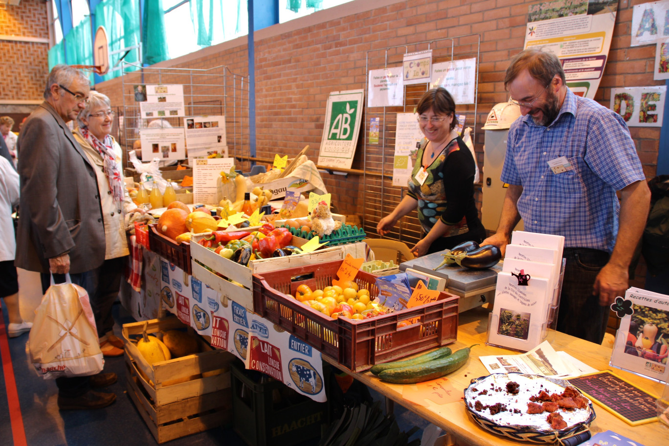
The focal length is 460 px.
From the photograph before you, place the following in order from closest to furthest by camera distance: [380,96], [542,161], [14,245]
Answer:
[542,161] → [14,245] → [380,96]

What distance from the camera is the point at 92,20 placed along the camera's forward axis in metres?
14.4

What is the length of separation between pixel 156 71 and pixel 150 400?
388 inches

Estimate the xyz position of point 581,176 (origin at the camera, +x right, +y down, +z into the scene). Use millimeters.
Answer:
(1080, -204, 2021)

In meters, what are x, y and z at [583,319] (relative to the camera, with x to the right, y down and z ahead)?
(1.13, 0.44, 2.10)

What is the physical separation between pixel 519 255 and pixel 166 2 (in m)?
11.5

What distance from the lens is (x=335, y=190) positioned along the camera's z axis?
609cm

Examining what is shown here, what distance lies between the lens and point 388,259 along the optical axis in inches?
120

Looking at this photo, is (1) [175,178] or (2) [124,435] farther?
(1) [175,178]

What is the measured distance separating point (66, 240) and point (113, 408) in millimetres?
1150

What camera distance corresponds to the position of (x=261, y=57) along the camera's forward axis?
720cm

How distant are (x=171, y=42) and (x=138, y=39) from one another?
0.99 meters

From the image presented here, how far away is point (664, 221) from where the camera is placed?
2.64 metres

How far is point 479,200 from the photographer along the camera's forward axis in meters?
4.13

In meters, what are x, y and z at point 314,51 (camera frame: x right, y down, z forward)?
(-0.27, -2.25, 6.06)

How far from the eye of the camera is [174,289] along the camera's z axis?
3.01 metres

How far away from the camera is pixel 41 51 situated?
18891 mm

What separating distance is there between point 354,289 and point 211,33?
8.05 m

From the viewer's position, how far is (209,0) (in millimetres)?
8391

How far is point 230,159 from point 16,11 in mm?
19550

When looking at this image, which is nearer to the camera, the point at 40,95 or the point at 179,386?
the point at 179,386

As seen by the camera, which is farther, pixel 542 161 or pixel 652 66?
pixel 652 66

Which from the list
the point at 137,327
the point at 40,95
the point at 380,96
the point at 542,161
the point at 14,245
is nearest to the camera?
the point at 542,161
